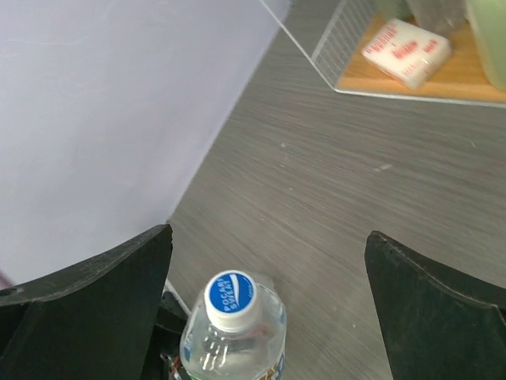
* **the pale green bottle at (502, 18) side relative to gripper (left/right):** right
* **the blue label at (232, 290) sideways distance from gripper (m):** 0.019 to the left
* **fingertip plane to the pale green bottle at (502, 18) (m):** 0.236
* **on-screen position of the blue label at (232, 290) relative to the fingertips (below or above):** below
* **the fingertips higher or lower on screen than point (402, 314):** higher
